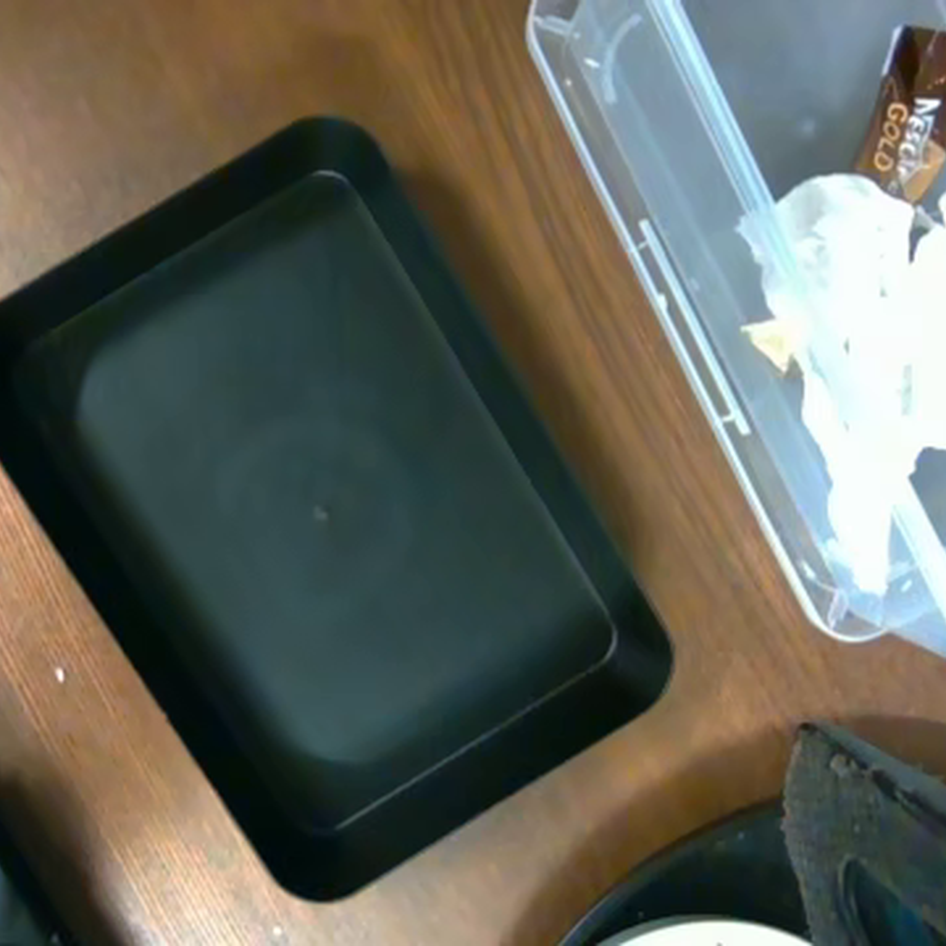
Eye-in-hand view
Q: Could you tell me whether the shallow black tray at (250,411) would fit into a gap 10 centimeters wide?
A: no
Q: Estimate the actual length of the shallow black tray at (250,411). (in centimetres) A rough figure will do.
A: 28 centimeters
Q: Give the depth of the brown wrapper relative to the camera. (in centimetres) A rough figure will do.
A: 35 centimeters
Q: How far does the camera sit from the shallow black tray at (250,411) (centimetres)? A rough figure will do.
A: 36 centimeters
